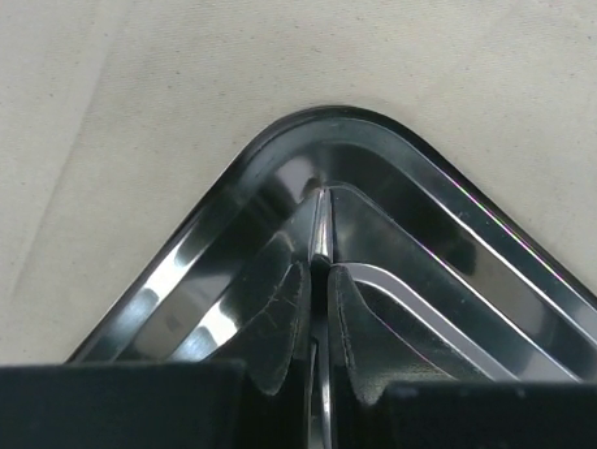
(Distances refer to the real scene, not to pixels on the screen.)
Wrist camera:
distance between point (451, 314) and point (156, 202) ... 9.4 cm
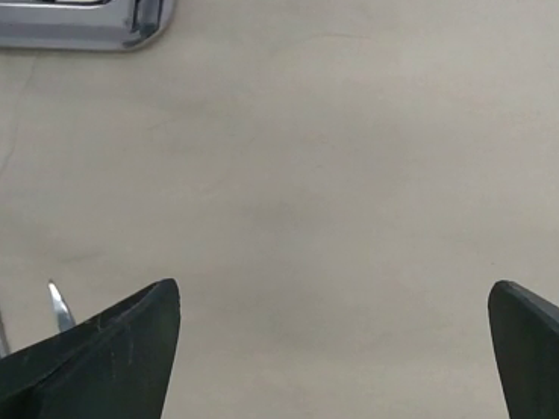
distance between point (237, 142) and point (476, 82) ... 15.1 cm
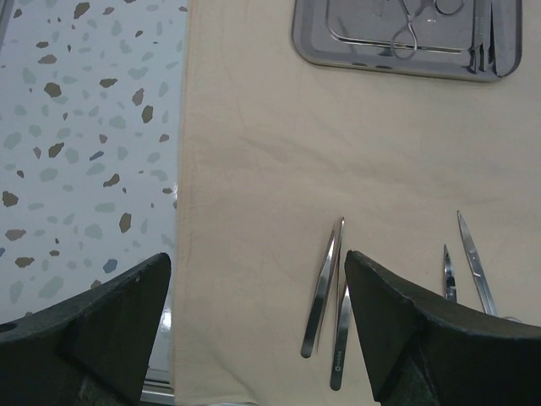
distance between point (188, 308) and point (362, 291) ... 23.5 cm
